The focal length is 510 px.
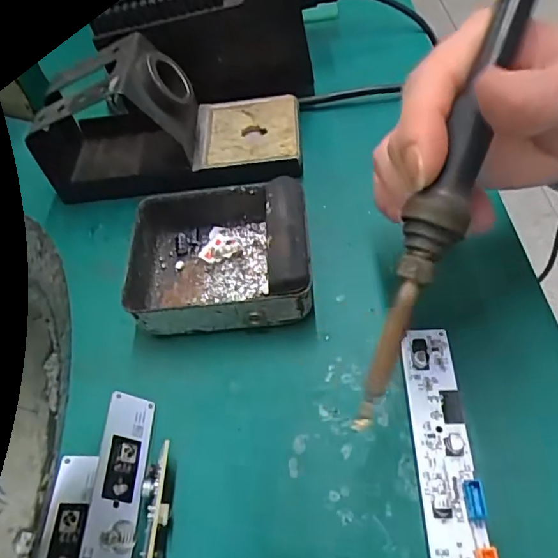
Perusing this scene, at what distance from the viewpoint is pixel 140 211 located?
0.281 meters

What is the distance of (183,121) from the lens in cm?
31.5

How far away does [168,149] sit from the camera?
30.5 cm

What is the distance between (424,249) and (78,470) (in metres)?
0.170

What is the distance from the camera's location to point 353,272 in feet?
0.896

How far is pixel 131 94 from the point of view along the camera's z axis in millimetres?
282

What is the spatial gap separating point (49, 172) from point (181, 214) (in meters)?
0.100

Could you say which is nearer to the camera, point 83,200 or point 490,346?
point 490,346

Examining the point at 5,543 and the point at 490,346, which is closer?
the point at 5,543

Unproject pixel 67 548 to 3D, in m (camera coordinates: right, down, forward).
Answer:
(-0.084, 0.107, 0.200)

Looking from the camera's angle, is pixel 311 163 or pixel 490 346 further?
pixel 311 163

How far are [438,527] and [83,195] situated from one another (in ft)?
0.914

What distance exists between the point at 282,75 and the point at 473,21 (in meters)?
0.193

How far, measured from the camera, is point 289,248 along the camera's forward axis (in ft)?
0.801

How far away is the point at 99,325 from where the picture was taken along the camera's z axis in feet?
0.881

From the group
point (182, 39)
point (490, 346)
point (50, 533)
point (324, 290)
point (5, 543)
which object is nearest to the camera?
point (5, 543)

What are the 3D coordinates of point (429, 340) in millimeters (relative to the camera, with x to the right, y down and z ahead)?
(69, 28, 231)

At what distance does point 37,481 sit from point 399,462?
0.143 m

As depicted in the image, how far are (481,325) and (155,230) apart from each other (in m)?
0.187

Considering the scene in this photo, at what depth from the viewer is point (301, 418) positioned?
228mm

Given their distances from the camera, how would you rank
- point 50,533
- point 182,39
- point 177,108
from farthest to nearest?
point 182,39, point 177,108, point 50,533

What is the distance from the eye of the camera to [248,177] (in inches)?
12.68

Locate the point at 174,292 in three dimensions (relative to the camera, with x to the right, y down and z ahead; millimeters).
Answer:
(-58, 7, 279)
